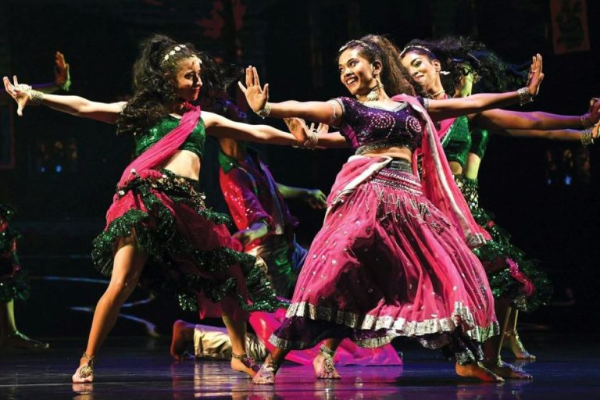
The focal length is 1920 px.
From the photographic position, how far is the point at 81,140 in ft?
50.0

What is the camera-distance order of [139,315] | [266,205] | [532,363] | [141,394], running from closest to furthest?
[141,394] < [532,363] < [266,205] < [139,315]

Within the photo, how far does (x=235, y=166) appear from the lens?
11.3 metres

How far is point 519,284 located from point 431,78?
123cm

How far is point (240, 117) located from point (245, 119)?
0.15 metres

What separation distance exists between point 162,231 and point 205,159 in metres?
7.44

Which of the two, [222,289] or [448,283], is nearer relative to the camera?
[448,283]

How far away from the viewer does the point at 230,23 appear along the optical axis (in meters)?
15.2

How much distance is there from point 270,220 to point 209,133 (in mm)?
2811

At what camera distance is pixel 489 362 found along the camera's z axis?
7.86 meters

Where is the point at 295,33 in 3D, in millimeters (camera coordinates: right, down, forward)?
(-34, -1328, 15318)

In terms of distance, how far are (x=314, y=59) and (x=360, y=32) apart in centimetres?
44

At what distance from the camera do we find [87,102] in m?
8.07

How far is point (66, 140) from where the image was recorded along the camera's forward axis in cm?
1520

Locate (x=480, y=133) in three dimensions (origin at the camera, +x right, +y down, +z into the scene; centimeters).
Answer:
(88, -33, 940)

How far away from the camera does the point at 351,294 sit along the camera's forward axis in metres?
7.26

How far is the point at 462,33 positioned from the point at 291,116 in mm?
7565

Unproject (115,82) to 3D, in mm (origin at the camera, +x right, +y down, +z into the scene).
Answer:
(-1431, -911, 14896)

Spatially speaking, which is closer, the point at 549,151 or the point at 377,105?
the point at 377,105

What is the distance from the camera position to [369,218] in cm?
729

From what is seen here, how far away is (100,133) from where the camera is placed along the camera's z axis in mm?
15217

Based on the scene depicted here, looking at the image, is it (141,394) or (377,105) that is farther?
(377,105)

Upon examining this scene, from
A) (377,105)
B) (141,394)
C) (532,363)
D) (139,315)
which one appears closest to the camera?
(141,394)
